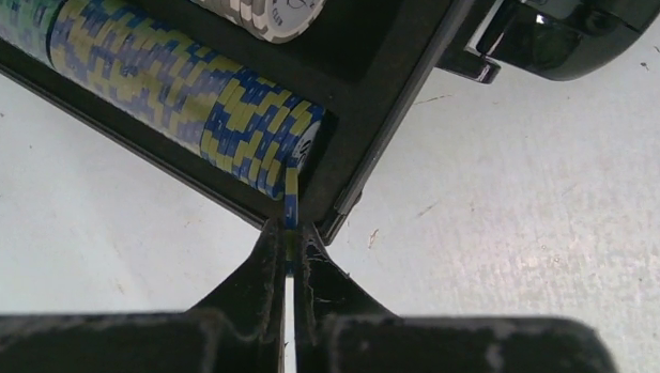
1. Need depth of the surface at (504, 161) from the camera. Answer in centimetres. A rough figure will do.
Approximately 20 centimetres.
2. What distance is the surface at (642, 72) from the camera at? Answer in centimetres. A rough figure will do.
Somewhere near 18 centimetres.
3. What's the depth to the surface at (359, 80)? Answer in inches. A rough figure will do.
I'd say 6 inches.
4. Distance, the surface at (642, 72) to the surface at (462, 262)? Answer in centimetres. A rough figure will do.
11 centimetres
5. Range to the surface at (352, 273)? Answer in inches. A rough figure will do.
Approximately 10 inches.
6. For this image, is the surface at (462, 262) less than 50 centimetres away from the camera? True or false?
True
